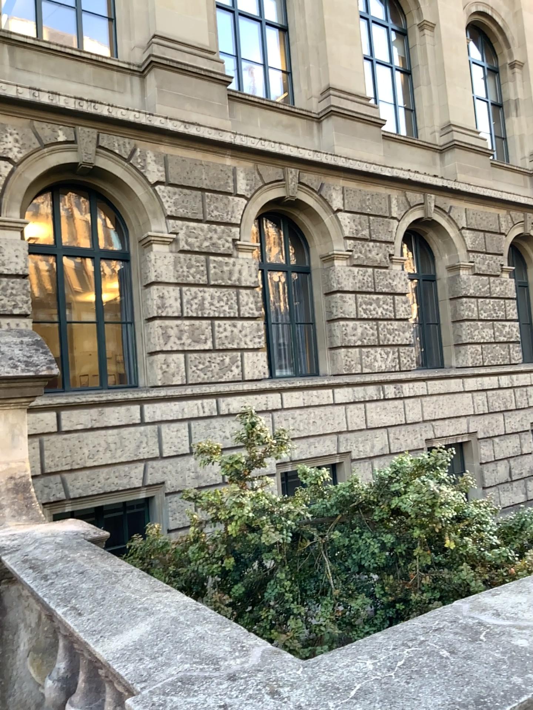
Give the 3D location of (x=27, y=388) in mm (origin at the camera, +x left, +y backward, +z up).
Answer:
(1382, -3445, -239)

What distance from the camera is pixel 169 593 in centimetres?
177

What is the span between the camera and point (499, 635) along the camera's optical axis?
4.60 feet

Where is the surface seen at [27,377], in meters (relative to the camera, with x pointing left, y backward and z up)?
(1.38, -3.44, -0.17)

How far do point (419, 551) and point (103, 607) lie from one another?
163 cm

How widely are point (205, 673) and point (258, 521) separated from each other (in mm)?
1518

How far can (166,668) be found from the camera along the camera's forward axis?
4.41 feet

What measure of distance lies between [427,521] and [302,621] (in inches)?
28.7

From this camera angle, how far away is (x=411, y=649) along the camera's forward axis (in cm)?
134

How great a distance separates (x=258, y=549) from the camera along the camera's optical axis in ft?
9.78

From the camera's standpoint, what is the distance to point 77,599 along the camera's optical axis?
5.98 feet

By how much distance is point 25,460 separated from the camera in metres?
3.45

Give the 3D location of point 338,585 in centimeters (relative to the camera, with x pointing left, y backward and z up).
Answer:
(-37, -294, -118)

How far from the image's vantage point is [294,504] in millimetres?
2949

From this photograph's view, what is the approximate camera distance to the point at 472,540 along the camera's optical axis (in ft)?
9.43
